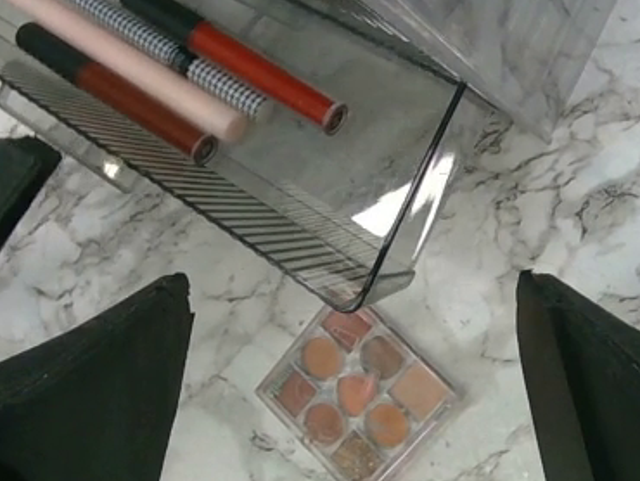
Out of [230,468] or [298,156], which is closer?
[298,156]

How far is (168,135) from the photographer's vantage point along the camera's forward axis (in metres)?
0.262

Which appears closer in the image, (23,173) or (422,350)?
(23,173)

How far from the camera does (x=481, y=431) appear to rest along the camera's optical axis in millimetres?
283

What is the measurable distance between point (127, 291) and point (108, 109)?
0.390 ft

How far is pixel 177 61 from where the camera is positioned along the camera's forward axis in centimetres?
25.8

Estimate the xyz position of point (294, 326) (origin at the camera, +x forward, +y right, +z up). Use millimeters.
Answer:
(320, -11, -39)

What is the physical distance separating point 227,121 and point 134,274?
0.453 feet

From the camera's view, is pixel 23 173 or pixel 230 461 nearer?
pixel 23 173

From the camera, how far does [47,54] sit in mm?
282

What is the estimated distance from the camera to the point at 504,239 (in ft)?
0.905

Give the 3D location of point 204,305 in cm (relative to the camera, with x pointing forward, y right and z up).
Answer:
(34.0, -5.6, -3.1)

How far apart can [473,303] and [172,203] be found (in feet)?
0.522

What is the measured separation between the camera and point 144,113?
26.4cm

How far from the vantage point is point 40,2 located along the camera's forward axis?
0.287 m

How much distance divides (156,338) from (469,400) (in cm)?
18.7

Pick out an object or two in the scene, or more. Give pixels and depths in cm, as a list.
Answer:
- small square eyeshadow palette [355,410]: 30.2 cm

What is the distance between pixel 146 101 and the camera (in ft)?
0.869
